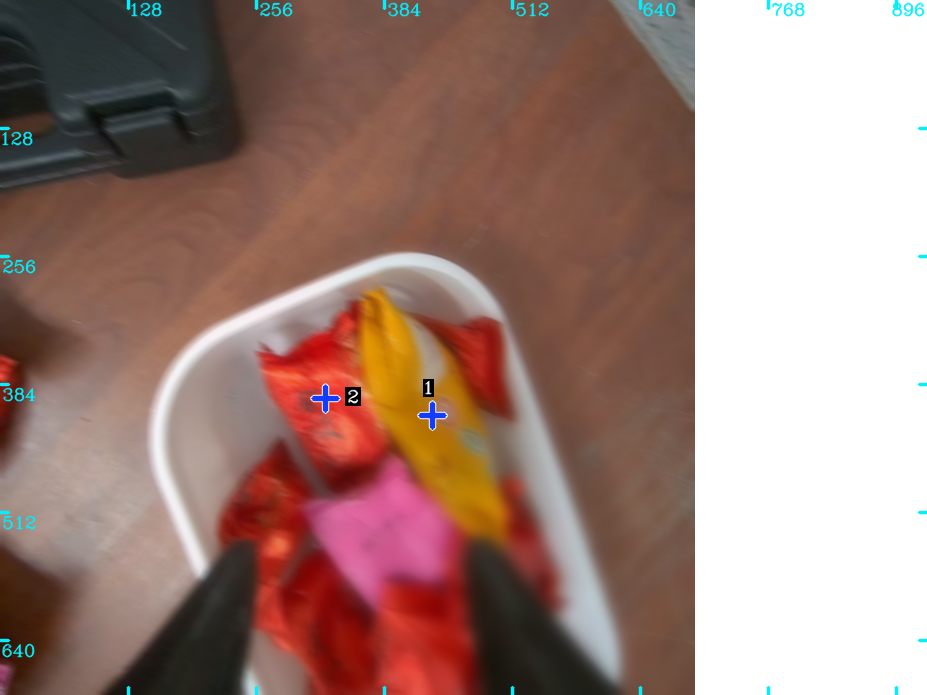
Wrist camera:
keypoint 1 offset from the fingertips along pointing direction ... 7.8 centimetres
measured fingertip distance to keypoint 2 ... 10.5 centimetres
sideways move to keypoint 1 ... 2.9 centimetres right
